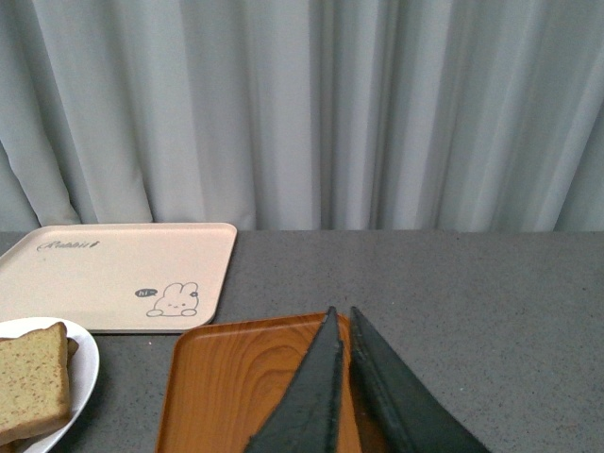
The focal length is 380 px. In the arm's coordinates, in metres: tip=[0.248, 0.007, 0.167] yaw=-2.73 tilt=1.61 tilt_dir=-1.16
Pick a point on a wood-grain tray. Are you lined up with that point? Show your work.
Wood-grain tray: pixel (231, 372)
Spot straight below the gripper: (331, 315)
Error right in the image ≈ -0.096 m
Error up in the image ≈ 0.226 m, ignoring height (the point only appears below the landing spot because of the viewpoint)
Image right, in the arm's axes = (cos(yaw), sin(yaw)) = (cos(-2.73), sin(-2.73)) = (-0.916, -0.400)
Image up, in the arm's axes = (-sin(yaw), cos(yaw)) = (0.400, -0.916)
Move = error right × image right + error up × image up = -0.096 × (-0.916, -0.400) + 0.226 × (0.400, -0.916) = (0.178, -0.169) m
New position = tip + move = (0.248, 0.007) + (0.178, -0.169) = (0.426, -0.162) m
Length of the move = √(0.178² + (-0.169)²) = 0.245 m
Lined up (within 0.02 m)? 0.245 ≥ 0.02, so no
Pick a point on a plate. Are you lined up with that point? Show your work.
Plate: pixel (85, 360)
Spot straight below the gripper: (331, 315)
Error right in the image ≈ -0.255 m
Error up in the image ≈ 0.220 m, ignoring height (the point only appears below the landing spot because of the viewpoint)
Image right, in the arm's axes = (cos(yaw), sin(yaw)) = (cos(-2.73), sin(-2.73)) = (-0.916, -0.400)
Image up, in the arm's axes = (-sin(yaw), cos(yaw)) = (0.400, -0.916)
Move = error right × image right + error up × image up = -0.255 × (-0.916, -0.400) + 0.220 × (0.400, -0.916) = (0.322, -0.100) m
New position = tip + move = (0.248, 0.007) + (0.322, -0.100) = (0.570, -0.093) m
Length of the move = √(0.322² + (-0.100)²) = 0.337 m
Lined up (within 0.02 m)? 0.337 ≥ 0.02, so no
